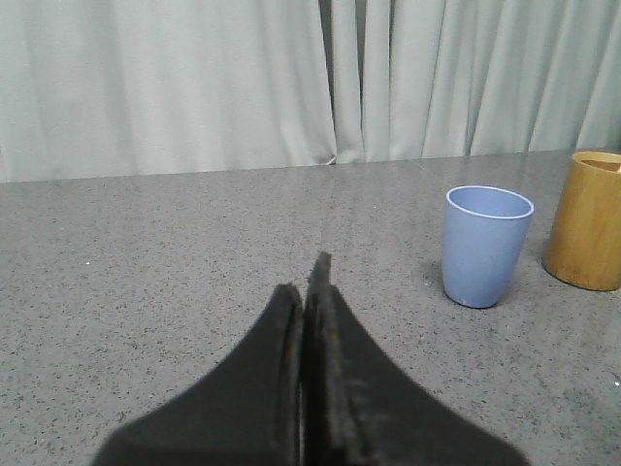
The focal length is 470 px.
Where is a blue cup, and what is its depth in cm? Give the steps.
Location: (485, 246)
Edge pixels: (479, 307), (491, 187)
Size in the image = √((491 - 479)² + (307 - 187)²) = 121 px
Real size ≈ 12.1 cm
Distance from the camera = focal length × real size / size in the image = 470 × 12.1 / 121 = 47.0 cm
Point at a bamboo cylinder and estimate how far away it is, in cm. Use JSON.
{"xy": [589, 219], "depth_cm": 48.3}
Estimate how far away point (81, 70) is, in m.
0.694
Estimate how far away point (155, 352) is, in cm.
40.0
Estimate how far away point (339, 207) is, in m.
0.692
